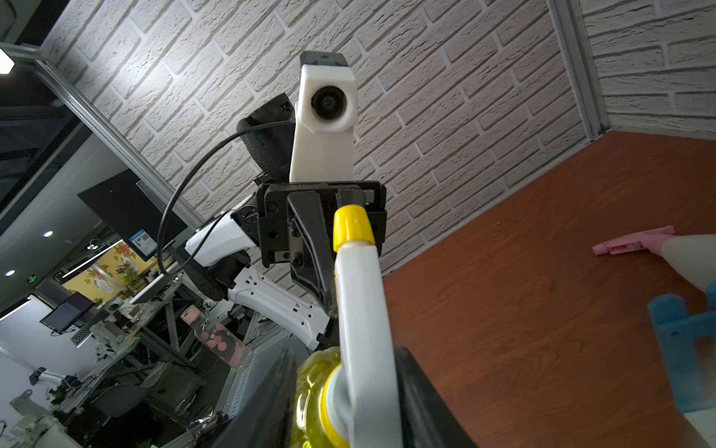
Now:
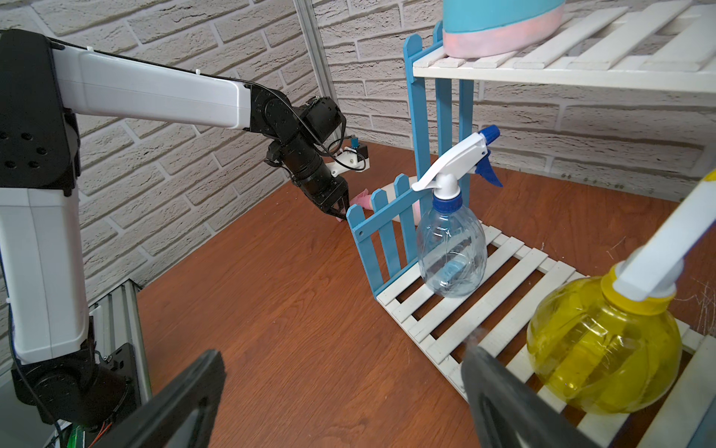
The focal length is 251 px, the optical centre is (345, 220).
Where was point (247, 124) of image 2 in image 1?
moved
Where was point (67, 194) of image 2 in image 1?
moved
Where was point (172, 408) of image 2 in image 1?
on the gripper
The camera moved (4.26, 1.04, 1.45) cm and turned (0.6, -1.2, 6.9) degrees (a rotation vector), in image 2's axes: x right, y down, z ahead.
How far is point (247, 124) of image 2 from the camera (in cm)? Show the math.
Match in image 1: it moved, so can't triangulate
Depth ≈ 34.9 cm
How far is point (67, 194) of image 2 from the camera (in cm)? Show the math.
Match in image 1: it moved, so can't triangulate
Depth ≈ 25.4 cm
